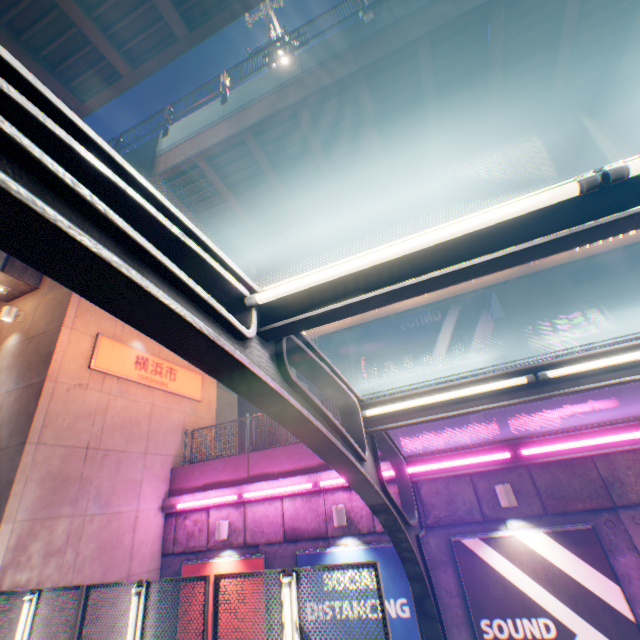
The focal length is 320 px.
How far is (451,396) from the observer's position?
4215 millimetres

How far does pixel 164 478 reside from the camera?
10.1 meters

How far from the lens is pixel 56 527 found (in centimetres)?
719

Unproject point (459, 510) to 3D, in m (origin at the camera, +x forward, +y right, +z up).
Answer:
(7.09, 3.09, -4.22)

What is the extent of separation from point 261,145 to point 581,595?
1330 cm

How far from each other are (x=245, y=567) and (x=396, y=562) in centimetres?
390

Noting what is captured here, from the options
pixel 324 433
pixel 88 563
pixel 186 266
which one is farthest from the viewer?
pixel 88 563

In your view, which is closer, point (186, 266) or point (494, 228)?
point (186, 266)

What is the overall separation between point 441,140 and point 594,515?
422 inches

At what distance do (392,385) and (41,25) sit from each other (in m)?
12.1

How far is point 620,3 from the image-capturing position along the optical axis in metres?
8.12

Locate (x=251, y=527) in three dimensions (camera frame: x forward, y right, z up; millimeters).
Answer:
(8656, -1853, -5613)

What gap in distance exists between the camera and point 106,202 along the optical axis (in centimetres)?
156

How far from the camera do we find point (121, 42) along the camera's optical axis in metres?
7.71

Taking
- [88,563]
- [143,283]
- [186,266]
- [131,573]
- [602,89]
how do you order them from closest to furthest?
1. [143,283]
2. [186,266]
3. [88,563]
4. [131,573]
5. [602,89]

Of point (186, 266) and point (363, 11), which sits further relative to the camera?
point (363, 11)

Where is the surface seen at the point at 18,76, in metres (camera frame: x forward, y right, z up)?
(1.21, -1.14, 0.92)

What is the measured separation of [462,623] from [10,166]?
9.26m

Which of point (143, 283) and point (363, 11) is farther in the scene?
point (363, 11)

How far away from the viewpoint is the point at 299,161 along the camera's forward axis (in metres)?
10.8

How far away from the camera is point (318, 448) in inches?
130

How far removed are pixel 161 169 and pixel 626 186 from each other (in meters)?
11.8

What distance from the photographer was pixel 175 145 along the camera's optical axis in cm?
1081
